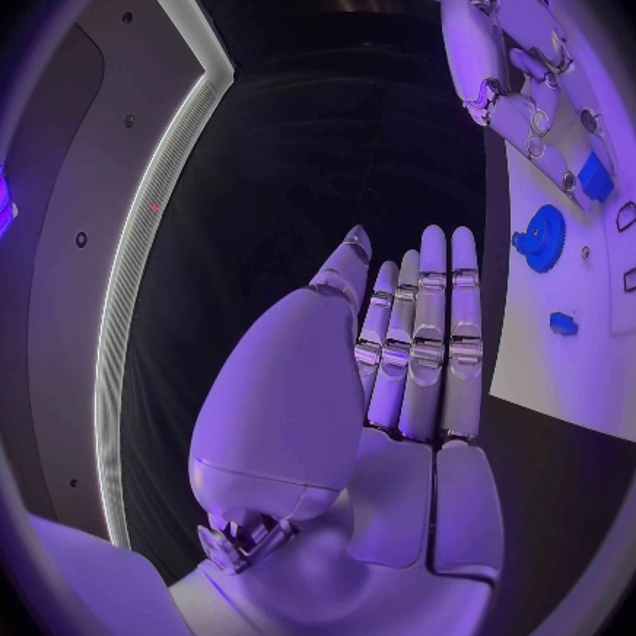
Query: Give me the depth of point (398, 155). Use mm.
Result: 522 mm
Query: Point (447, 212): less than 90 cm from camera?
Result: yes
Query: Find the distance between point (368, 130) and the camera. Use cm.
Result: 56.6 cm
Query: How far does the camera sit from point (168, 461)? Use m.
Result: 0.662 m
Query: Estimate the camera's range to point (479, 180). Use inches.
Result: 17.1 in
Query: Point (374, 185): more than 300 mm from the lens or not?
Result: yes
